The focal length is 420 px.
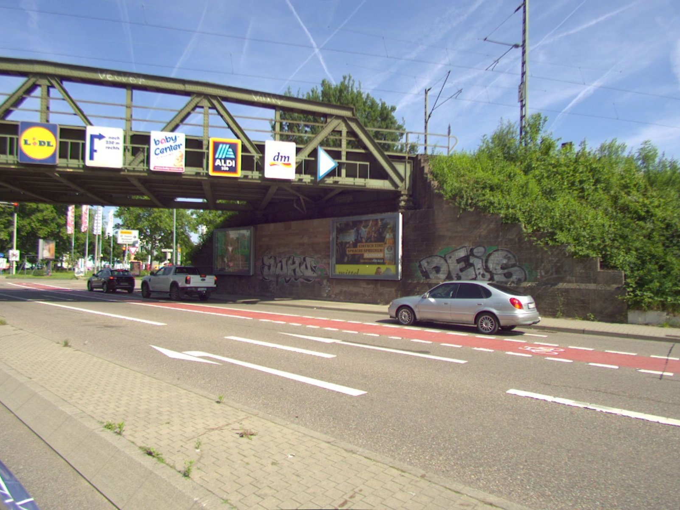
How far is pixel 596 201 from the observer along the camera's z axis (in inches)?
658

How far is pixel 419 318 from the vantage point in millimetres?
12493

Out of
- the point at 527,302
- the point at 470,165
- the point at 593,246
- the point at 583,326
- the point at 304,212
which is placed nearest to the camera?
the point at 527,302

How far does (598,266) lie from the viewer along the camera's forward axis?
45.2 feet

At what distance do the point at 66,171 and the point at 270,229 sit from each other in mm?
10628

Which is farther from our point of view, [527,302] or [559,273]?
[559,273]

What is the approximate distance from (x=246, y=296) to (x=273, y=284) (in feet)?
8.02

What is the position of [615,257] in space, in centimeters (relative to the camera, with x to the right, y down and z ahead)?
(886, 8, 1394)

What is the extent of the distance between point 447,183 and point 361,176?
427cm

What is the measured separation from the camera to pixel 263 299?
2399 centimetres

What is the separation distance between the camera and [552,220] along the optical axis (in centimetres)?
1537

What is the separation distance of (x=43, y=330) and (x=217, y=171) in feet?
28.1

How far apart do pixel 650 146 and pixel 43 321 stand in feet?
84.1

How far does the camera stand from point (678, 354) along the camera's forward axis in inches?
356

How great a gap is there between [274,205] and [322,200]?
5077mm

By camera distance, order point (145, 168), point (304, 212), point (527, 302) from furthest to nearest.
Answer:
point (304, 212) → point (145, 168) → point (527, 302)

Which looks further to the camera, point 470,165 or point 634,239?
point 470,165

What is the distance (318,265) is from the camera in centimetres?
2146

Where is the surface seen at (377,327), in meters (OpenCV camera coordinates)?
(1.11, 2.10, 12.64)

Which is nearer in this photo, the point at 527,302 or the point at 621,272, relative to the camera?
the point at 527,302

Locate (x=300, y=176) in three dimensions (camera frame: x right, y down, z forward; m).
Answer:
(-1.84, -3.52, 19.52)

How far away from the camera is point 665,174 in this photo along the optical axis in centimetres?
1925

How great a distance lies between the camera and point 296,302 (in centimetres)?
2176
